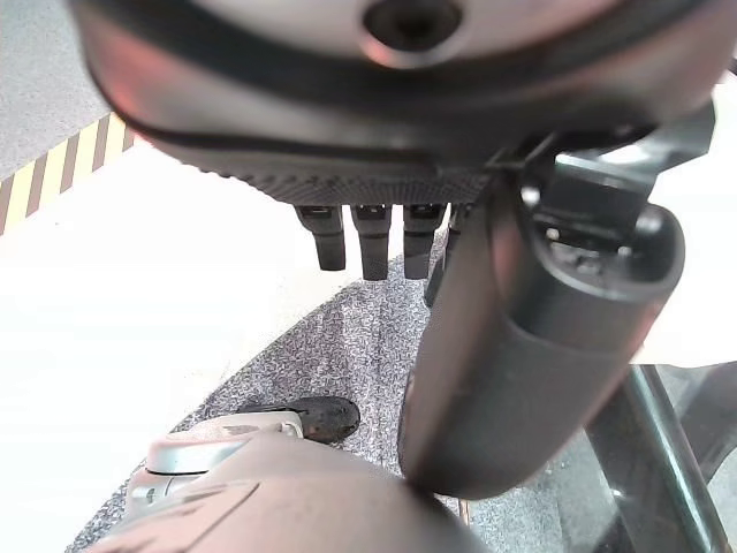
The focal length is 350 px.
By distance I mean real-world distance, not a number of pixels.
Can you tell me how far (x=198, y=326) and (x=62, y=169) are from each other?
36.5cm

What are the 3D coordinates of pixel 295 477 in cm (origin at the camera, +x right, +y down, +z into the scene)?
(-3.2, 6.6, 12.4)

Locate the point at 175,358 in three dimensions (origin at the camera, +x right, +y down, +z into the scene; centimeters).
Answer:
(-34.3, 11.2, 56.7)

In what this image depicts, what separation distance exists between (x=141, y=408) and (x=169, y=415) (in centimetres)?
4.4

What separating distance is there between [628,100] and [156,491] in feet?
1.028

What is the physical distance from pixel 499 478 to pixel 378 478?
5.0 cm

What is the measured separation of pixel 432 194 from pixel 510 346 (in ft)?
0.126

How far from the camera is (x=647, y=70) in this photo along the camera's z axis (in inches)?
1.92

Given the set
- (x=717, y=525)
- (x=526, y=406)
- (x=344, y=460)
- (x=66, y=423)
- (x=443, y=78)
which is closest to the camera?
(x=443, y=78)

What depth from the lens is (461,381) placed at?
0.083m

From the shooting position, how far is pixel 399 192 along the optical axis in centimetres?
8.1

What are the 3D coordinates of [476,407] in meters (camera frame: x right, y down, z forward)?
(0.021, 0.028, 0.083)

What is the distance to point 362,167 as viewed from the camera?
65 millimetres

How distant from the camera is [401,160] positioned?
2.47 inches

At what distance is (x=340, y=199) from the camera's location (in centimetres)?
9.0

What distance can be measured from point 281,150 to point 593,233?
5.8 cm

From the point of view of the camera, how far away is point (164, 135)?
0.059m

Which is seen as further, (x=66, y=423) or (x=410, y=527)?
(x=66, y=423)

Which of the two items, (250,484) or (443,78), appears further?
(250,484)

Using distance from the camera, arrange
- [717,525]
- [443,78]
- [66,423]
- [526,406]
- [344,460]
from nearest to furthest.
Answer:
1. [443,78]
2. [526,406]
3. [344,460]
4. [717,525]
5. [66,423]

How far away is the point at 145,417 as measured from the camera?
539mm

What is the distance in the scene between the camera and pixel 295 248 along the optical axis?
657 millimetres

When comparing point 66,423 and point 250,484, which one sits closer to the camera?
point 250,484
